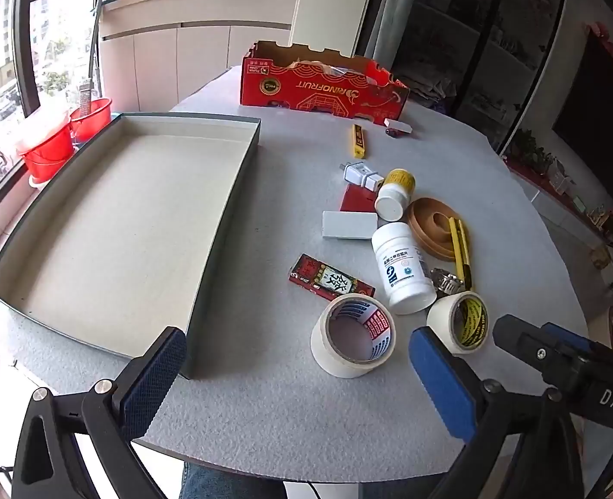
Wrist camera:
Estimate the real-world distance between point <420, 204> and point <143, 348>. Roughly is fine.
299 mm
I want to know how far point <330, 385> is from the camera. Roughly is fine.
159 mm
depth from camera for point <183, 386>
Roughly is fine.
137 mm
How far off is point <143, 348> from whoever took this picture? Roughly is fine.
143 mm
